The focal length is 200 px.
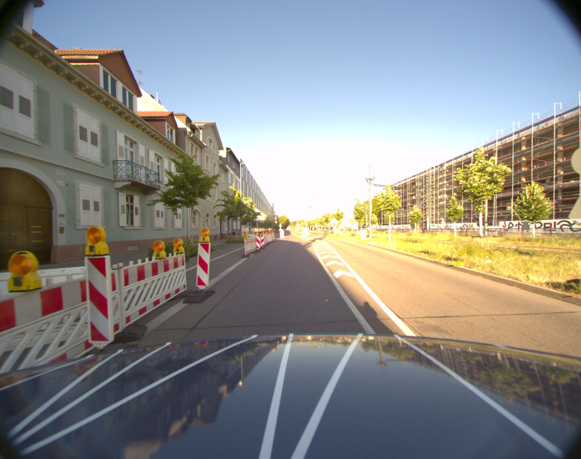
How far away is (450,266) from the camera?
724 centimetres

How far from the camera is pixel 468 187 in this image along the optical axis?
1128 centimetres

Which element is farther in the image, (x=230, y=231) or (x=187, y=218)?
(x=230, y=231)

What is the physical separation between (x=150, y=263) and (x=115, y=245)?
10.5m

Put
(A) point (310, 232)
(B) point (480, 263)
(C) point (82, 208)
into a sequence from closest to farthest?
(B) point (480, 263) → (C) point (82, 208) → (A) point (310, 232)

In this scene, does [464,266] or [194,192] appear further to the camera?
[194,192]

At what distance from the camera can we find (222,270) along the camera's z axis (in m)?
8.74

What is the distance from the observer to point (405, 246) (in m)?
14.1

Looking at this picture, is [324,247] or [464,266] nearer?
[464,266]

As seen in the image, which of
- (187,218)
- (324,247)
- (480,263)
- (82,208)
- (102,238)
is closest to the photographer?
(480,263)

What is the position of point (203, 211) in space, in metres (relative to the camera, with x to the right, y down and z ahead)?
(-10.33, -2.43, 24.03)

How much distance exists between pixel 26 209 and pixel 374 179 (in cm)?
2791

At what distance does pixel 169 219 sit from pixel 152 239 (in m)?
2.70

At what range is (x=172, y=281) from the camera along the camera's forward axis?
182 inches

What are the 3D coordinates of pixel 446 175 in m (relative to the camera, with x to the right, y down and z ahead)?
(43.71, -15.83, 57.59)

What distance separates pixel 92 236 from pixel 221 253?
706 centimetres

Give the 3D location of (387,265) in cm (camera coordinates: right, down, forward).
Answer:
(398, 140, 848)

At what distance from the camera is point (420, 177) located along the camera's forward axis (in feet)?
224

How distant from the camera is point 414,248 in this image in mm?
13174

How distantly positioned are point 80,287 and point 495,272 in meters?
9.44

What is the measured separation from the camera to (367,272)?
7269 millimetres

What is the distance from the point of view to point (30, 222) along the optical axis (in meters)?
7.94

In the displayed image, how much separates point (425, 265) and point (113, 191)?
16.2 m
